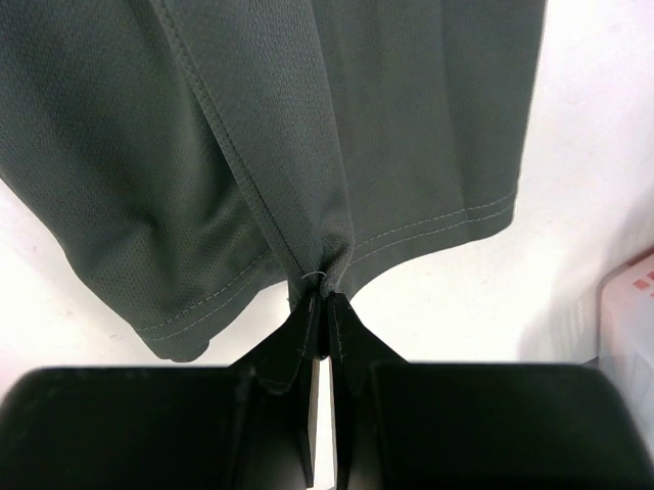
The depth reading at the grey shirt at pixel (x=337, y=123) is 149 mm.
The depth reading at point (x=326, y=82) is 132 mm.
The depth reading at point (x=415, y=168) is 173 mm.
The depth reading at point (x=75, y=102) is 119 mm.
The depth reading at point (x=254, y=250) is 156 mm.
